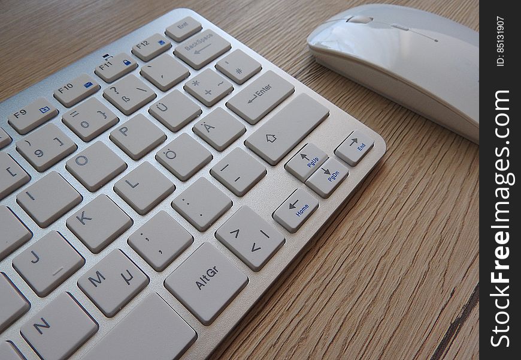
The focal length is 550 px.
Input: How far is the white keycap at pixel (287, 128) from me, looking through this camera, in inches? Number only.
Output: 6
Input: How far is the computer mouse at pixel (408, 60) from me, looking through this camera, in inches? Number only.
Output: 7
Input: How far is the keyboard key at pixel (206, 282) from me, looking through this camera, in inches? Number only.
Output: 5
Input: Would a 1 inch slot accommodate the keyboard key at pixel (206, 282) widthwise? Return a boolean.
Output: true
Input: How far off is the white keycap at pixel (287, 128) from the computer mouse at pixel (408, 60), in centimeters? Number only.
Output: 5
